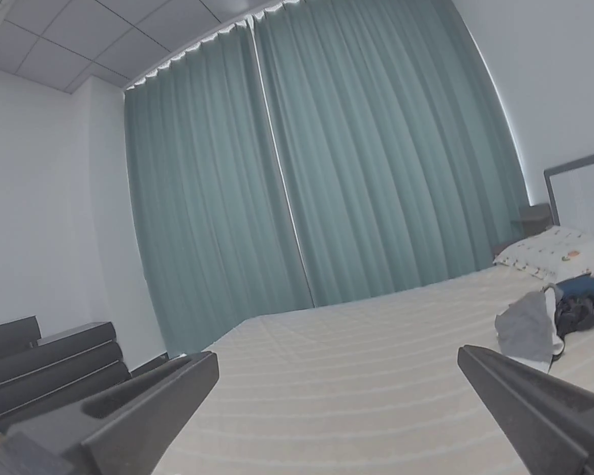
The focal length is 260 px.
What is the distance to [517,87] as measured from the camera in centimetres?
112.1

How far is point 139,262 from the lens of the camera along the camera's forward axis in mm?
2419

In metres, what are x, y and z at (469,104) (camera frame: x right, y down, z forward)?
(1.192, -0.931, 1.473)

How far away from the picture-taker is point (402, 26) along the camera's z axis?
1550mm

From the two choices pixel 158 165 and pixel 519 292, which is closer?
pixel 519 292

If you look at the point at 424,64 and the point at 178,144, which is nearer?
the point at 424,64

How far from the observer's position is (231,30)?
2.001 meters

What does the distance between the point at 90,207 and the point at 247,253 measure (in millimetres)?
1491

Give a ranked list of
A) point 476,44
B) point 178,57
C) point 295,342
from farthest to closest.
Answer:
point 178,57 → point 476,44 → point 295,342

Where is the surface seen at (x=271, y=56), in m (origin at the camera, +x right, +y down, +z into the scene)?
(-0.243, -1.476, 1.898)

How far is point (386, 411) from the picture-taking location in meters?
0.506

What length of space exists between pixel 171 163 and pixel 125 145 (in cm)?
76.1

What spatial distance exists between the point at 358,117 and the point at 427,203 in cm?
78.1

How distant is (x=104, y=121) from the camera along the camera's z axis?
7.314 ft

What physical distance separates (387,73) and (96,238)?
8.927 ft

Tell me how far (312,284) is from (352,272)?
1.018 feet

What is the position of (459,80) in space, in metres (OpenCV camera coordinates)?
(1.139, -1.126, 1.470)

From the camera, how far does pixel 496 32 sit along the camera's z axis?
108.0 cm

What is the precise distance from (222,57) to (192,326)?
244.4 cm

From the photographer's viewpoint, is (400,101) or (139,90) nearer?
(400,101)

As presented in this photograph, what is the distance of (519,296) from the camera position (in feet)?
2.507

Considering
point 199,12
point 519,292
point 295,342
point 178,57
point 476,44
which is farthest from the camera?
point 178,57

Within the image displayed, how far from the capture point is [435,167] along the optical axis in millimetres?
1598
